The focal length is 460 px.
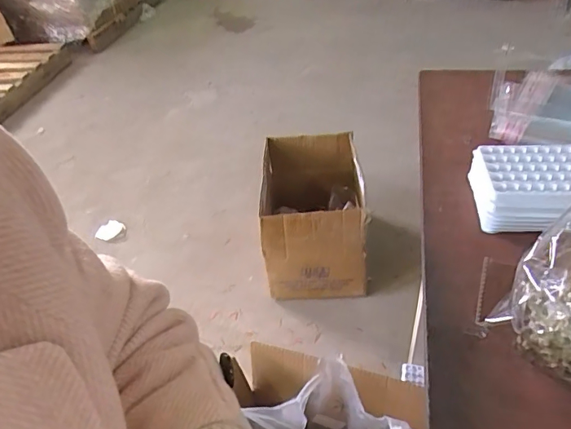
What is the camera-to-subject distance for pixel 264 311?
1298mm

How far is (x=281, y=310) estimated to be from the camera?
1.290 metres

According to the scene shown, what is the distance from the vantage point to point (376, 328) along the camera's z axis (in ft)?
4.026

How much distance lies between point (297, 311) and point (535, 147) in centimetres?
88.4

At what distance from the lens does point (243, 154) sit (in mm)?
1870

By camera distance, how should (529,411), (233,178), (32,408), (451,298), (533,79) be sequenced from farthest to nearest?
(233,178)
(533,79)
(451,298)
(529,411)
(32,408)

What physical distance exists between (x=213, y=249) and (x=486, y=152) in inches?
44.45

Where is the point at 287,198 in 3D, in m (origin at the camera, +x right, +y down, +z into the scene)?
(0.008, -0.052, 1.503)

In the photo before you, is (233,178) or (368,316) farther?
(233,178)

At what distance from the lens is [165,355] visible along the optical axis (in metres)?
0.323

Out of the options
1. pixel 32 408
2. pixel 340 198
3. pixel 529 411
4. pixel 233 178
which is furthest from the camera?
pixel 233 178

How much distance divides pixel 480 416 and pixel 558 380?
0.070 metres

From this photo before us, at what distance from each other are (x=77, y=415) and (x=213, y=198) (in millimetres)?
1497

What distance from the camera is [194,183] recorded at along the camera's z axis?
1822 mm

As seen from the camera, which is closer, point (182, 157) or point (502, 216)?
point (502, 216)

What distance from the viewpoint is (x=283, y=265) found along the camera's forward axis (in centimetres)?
121.9

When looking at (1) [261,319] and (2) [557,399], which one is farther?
(1) [261,319]

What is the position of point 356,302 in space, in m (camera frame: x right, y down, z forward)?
(0.201, 0.248, 1.306)

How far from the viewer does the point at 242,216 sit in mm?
1546

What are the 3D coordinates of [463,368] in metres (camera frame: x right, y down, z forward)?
(0.139, 0.120, 0.360)

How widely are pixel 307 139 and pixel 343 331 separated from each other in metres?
0.572

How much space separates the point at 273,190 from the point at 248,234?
0.165 metres

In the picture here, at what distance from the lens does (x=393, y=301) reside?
4.282 feet
